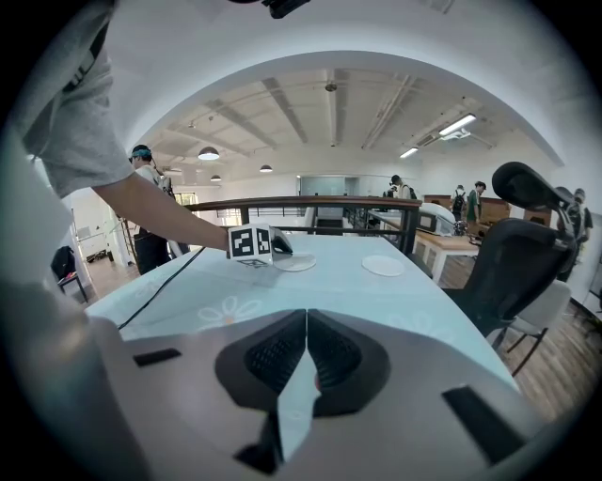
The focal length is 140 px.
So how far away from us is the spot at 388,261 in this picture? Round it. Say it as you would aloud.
Forty-nine centimetres
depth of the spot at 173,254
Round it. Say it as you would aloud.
One hundred fifty-five centimetres
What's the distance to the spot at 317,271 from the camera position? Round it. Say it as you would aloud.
Forty-six centimetres
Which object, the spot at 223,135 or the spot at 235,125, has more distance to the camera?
The spot at 223,135
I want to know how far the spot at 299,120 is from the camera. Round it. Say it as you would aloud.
Four hundred six centimetres
